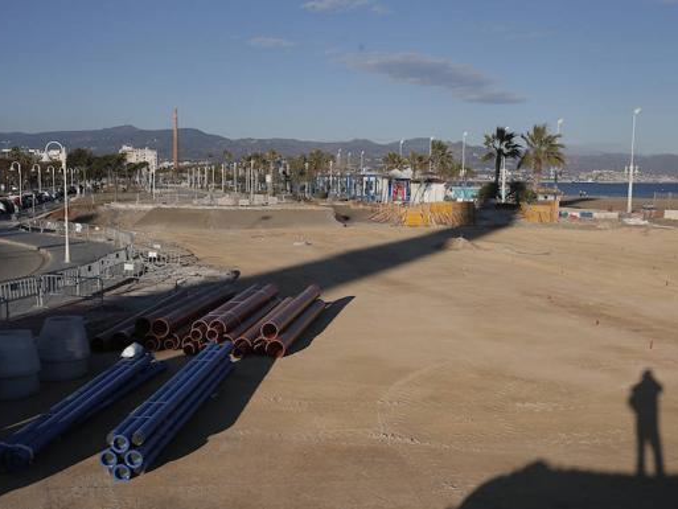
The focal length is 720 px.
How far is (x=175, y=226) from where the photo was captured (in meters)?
58.2

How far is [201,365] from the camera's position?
488 inches

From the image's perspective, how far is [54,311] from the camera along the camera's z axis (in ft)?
61.4

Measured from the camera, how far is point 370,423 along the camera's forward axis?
452 inches

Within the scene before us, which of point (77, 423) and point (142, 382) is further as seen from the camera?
point (142, 382)

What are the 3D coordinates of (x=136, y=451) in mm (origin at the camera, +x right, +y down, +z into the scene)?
(-2538, 2472, 8934)

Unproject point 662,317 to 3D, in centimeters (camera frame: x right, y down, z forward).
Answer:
(992, 195, 2237)

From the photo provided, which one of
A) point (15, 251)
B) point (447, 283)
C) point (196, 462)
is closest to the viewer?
point (196, 462)

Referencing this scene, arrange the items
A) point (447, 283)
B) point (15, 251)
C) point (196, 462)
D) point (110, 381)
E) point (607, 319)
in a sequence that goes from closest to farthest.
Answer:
point (196, 462) → point (110, 381) → point (607, 319) → point (447, 283) → point (15, 251)

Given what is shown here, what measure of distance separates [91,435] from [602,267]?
2935 cm

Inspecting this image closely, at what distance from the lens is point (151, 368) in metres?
13.5

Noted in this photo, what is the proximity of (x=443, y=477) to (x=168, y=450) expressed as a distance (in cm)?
379

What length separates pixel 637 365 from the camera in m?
16.0

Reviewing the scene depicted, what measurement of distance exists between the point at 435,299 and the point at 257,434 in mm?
14635

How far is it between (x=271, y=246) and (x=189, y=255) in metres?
8.05

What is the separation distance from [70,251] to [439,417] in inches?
979

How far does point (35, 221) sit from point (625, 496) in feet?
152

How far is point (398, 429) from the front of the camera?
37.0 ft

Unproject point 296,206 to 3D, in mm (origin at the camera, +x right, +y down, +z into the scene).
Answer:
(-4097, -4598, 69338)

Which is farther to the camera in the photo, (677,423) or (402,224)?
(402,224)

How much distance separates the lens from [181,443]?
1026cm

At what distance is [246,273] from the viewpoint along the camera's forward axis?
3004cm

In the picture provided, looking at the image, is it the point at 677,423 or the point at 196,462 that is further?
the point at 677,423
